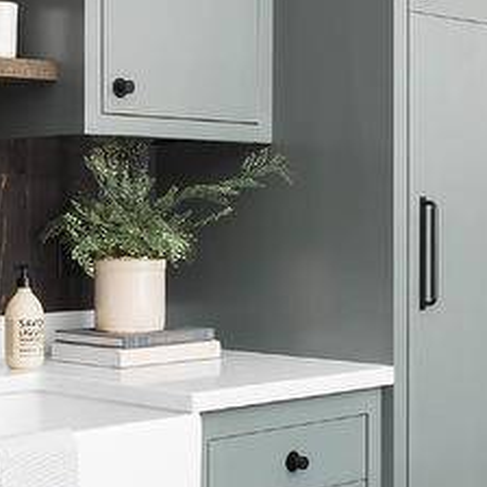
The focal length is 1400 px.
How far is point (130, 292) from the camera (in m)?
2.850
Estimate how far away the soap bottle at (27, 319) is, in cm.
274.2
